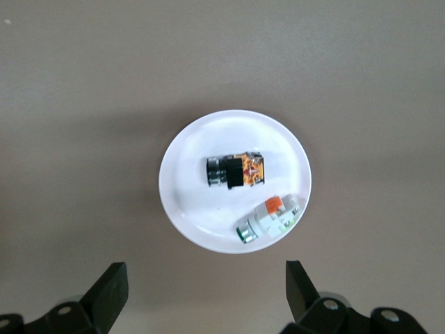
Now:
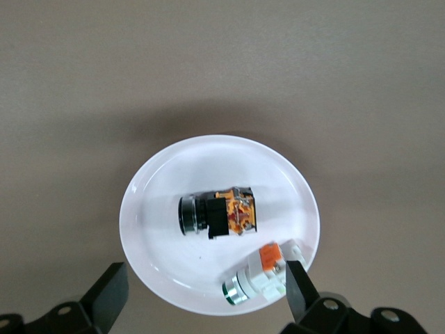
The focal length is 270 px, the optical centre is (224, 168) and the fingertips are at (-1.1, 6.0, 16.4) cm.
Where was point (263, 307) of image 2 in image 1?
[267, 245]
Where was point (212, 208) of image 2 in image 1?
[231, 165]
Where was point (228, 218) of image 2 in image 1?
[243, 173]
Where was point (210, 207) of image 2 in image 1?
[230, 164]
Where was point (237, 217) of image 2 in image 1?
[250, 173]
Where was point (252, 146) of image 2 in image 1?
[262, 119]
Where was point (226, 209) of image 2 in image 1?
[242, 165]
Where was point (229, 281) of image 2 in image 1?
[242, 225]
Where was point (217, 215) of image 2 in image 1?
[235, 170]
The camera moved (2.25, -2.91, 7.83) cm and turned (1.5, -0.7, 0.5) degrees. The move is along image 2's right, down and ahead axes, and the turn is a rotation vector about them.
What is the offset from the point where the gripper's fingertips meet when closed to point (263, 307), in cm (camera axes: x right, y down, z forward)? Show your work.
Match in image 1: (267, 245)
Lens distortion: small
With the camera's turn undone = (267, 245) rotated by (-1.5, 0.7, -0.5) degrees = (271, 252)
Parallax in y = 252 - 307 = -55 px
Pixels from centre = 252 - 168 = 84 px
Depth = (focal length * move down - pixels from centre * move ahead) / parallax = (270 * (-2.91) - 84 * 7.83) / (-55) = (-785.7 - 657.72) / (-55) = -1443.42 / (-55) = 26.2 cm
Right of the camera = (x - centre x) * depth / focal length = (263 - 224) * 26.2 / 270 = 3.8 cm
Down from the camera = (y - centre y) * depth / focal length = (307 - 168) * 26.2 / 270 = 13.5 cm
From the fingertips = (right, down, depth) - fingertips = (3.8, 13.5, 26.2) - (-1.1, 6.0, 16.4) = (4.9, 7.5, 9.8) cm
Between the fingers? no
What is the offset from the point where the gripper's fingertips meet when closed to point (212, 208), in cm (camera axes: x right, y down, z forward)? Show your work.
Match in image 1: (231, 165)
Lens distortion: small
With the camera's turn undone = (231, 165) rotated by (-1.5, 0.7, -0.5) degrees = (234, 172)
Parallax in y = 172 - 208 = -36 px
Pixels from centre = 172 - 168 = 4 px
Depth = (focal length * move down - pixels from centre * move ahead) / parallax = (270 * (-2.91) - 4 * 7.83) / (-36) = (-785.7 - 31.32) / (-36) = -817.02 / (-36) = 22.7 cm
Right of the camera = (x - centre x) * depth / focal length = (212 - 224) * 22.7 / 270 = -1.0 cm
Down from the camera = (y - centre y) * depth / focal length = (208 - 168) * 22.7 / 270 = 3.4 cm
From the fingertips = (right, down, depth) - fingertips = (-1.0, 3.4, 22.7) - (-1.1, 6.0, 16.4) = (0.1, -2.6, 6.3) cm
Between the fingers? no
